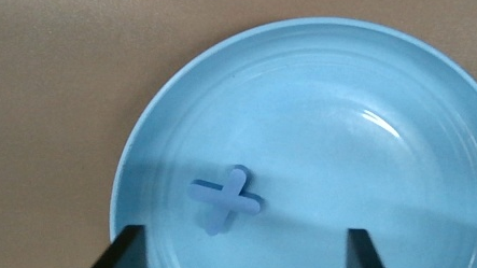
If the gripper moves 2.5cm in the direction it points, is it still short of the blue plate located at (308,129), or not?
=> yes
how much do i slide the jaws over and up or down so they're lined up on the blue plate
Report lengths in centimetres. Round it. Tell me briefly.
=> Shift 3cm to the right and 4cm up.
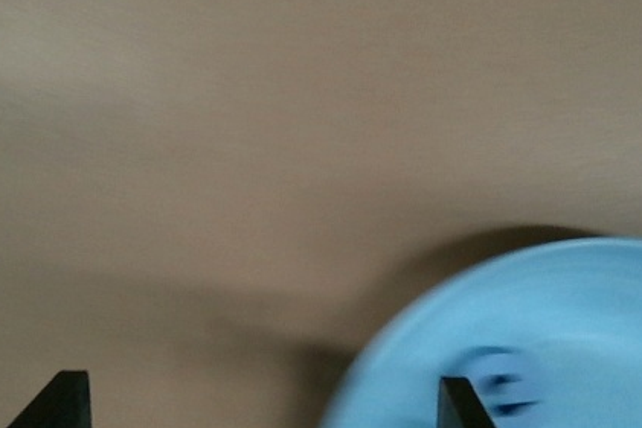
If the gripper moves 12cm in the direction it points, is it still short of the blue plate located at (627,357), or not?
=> no
